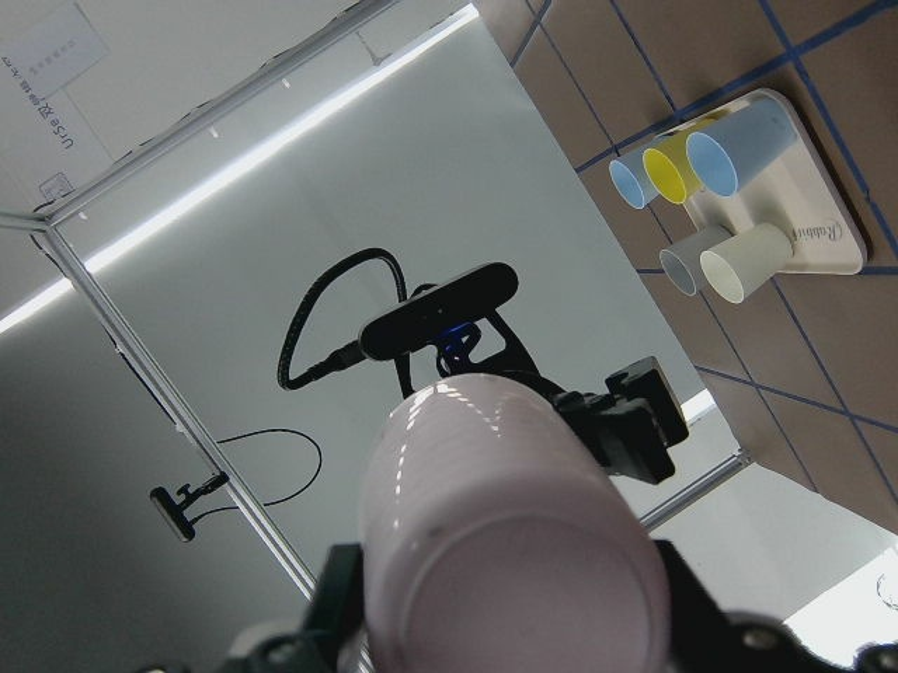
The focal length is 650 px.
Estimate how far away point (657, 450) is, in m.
0.201
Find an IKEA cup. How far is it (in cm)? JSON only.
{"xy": [731, 150], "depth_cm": 63.1}
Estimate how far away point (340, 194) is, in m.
2.363
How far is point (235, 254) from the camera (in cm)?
234.3
